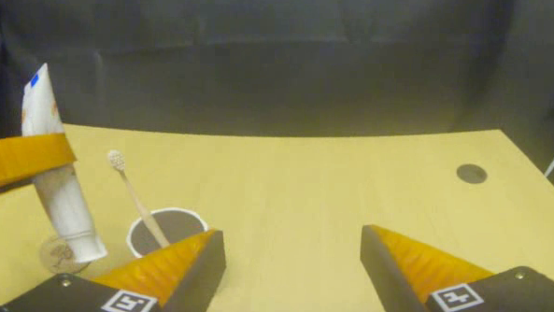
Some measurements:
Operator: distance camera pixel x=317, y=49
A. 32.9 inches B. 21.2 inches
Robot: B.
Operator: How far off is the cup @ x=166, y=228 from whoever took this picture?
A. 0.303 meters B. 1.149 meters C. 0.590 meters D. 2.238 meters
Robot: A.
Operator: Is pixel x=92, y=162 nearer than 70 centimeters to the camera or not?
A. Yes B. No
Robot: A.
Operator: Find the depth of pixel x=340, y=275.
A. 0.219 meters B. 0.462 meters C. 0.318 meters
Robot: C.
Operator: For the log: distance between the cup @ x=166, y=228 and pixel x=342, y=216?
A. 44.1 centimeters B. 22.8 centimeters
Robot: B.
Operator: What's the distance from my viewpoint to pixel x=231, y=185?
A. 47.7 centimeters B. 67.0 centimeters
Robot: A.
